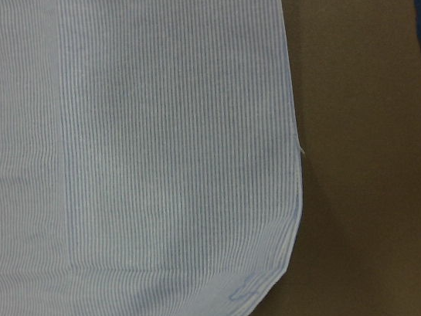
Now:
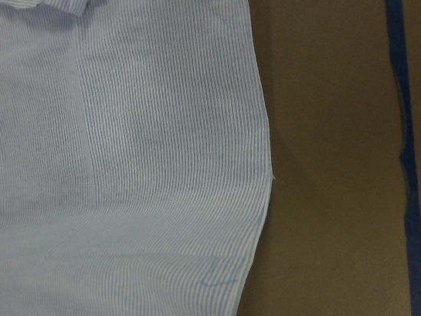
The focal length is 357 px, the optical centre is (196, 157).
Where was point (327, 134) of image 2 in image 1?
[341, 120]
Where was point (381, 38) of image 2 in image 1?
[406, 13]
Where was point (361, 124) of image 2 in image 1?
[381, 109]
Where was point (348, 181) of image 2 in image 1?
[365, 177]
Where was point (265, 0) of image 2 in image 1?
out of view
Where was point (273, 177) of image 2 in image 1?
moved
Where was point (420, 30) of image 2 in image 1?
out of view
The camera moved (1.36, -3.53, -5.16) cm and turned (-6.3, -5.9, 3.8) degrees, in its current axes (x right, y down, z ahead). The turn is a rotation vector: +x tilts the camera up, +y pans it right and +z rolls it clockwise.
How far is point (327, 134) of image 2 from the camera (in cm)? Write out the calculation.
In image 1: (341, 120)
Lens distortion: small
With the camera's turn undone = (341, 120) rotated by (6.3, 5.9, -3.8) degrees = (385, 65)
Shift in y = 65 - 134 = -69 px
Pixels from centre = 65 - 157 = -92 px
Depth = (focal length × move down - pixels from centre × move ahead) / shift = (357 × (-3.53) - (-92) × (-5.16)) / (-69) = (-1260.21 - 474.72) / (-69) = -1734.93 / (-69) = 25.1 cm
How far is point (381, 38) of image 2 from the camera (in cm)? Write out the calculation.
In image 1: (406, 13)
Lens distortion: small
With the camera's turn undone = (406, 13) rotated by (6.3, 5.9, -3.8) degrees = (460, -65)
Shift in y = -65 - 38 = -103 px
Pixels from centre = -65 - 157 = -222 px
Depth = (focal length × move down - pixels from centre × move ahead) / shift = (357 × (-3.53) - (-222) × (-5.16)) / (-103) = (-1260.21 - 1145.52) / (-103) = -2405.73 / (-103) = 23.4 cm
